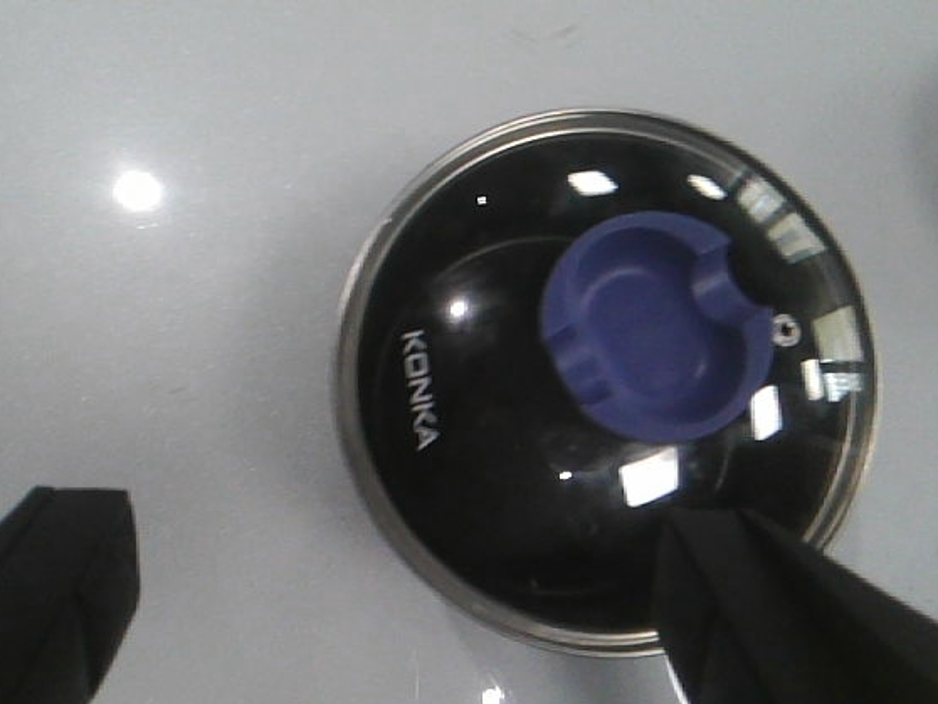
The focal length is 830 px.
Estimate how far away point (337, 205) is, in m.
0.358
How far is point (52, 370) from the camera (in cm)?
34.1
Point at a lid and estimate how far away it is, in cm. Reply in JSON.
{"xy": [604, 326], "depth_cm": 21.4}
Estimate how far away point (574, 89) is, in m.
0.368
